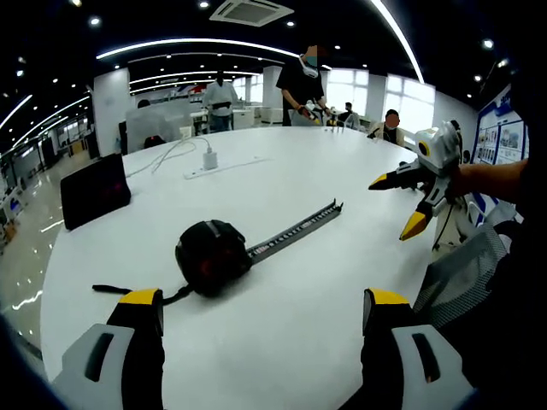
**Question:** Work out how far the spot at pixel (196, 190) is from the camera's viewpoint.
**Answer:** ~43.8 cm.

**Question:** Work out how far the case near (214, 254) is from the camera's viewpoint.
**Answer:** ~18.1 cm.

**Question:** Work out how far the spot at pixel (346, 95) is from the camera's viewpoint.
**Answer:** ~494.8 cm.

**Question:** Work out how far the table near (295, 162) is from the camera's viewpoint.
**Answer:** ~64.2 cm.

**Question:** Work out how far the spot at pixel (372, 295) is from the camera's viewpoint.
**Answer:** ~9.0 cm.

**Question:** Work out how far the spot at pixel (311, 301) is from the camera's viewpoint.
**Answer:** ~21.3 cm.

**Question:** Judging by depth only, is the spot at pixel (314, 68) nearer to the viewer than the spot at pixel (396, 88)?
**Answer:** Yep.

